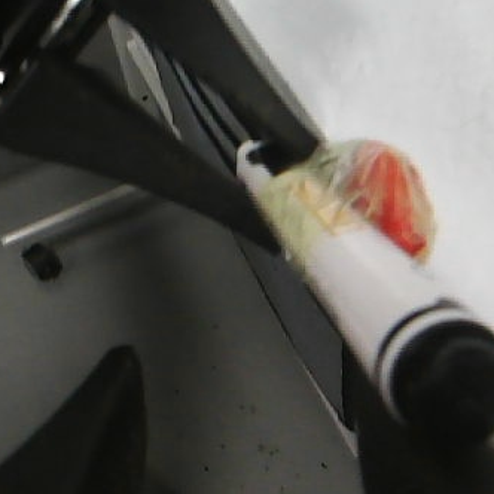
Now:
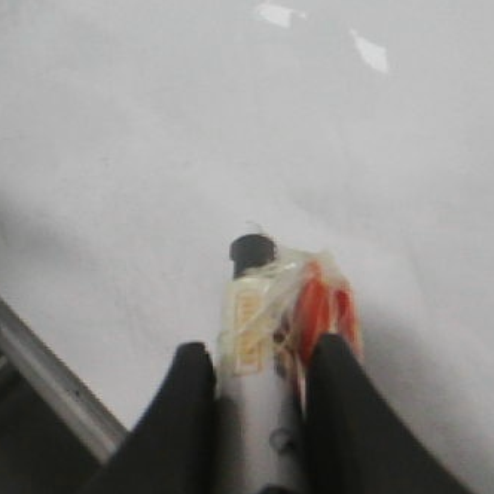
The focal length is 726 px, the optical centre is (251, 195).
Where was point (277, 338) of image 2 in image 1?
moved
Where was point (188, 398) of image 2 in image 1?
on the gripper
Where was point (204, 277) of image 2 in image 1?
out of view
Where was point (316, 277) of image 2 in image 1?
moved
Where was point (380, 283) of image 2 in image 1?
out of view
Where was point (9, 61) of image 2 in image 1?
out of view
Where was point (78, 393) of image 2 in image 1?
hidden
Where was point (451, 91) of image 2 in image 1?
out of view
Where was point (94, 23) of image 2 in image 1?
out of view
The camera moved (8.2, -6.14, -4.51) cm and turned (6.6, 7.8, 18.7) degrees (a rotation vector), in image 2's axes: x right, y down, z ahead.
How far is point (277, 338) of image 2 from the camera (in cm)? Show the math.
In image 1: it moved, so can't triangulate
Depth by eye: about 12.8 cm
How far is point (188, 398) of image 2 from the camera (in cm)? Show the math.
In image 1: it moves with the camera, so can't triangulate
Depth by eye: about 9.3 cm
